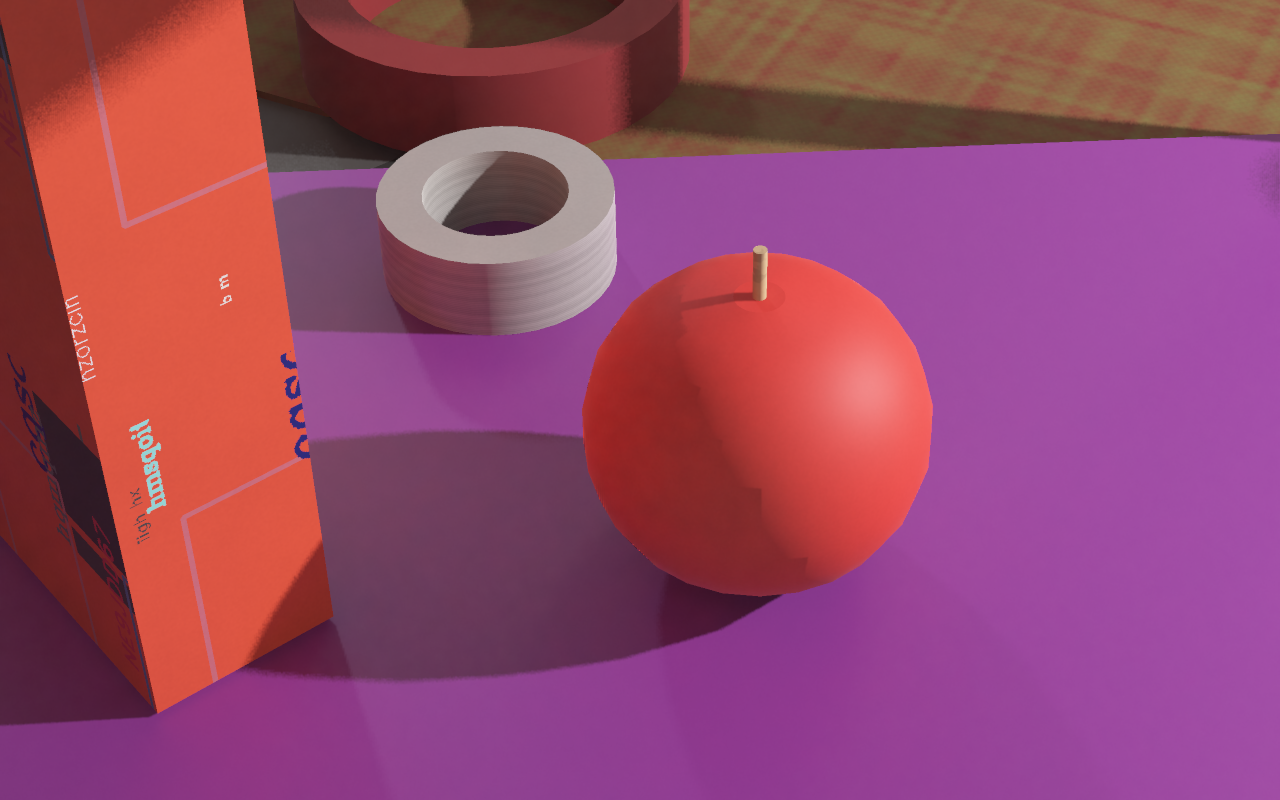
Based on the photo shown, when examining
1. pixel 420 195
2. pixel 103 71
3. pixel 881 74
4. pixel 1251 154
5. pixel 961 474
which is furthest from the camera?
pixel 881 74

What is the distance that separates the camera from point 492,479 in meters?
0.456

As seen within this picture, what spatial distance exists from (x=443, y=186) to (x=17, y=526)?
5.07 inches

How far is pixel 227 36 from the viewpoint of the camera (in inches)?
13.55

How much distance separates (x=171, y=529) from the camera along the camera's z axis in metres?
0.388

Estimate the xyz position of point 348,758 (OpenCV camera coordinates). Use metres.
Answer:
(-0.051, 0.063, 0.402)

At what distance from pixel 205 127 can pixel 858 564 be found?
144mm

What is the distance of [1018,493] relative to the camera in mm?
451

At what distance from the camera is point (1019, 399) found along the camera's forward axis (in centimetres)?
47.2

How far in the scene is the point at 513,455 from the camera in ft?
1.515

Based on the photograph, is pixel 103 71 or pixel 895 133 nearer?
pixel 103 71

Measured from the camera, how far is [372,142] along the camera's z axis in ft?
1.884

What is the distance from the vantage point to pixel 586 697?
16.20 inches

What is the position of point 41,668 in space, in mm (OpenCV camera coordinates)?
(-109, 49, 419)

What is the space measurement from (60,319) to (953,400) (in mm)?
194

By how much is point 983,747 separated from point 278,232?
8.30 inches

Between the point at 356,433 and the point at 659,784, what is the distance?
0.366 ft

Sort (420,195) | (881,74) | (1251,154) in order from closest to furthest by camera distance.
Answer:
(420,195) → (1251,154) → (881,74)

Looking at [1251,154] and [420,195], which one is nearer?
[420,195]

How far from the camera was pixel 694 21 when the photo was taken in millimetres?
612

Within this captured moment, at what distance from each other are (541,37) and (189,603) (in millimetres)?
250

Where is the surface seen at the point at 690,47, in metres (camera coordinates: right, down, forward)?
(0.013, -0.092, 0.602)

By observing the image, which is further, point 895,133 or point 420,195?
point 895,133
